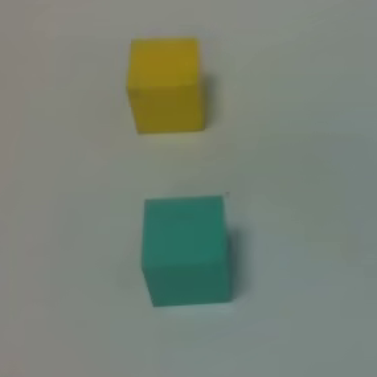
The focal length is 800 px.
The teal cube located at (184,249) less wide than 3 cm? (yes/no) No
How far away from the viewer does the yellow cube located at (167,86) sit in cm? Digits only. 44.8
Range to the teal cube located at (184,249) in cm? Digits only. 37.3
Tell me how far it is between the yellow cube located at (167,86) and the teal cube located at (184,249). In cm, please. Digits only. 11.6
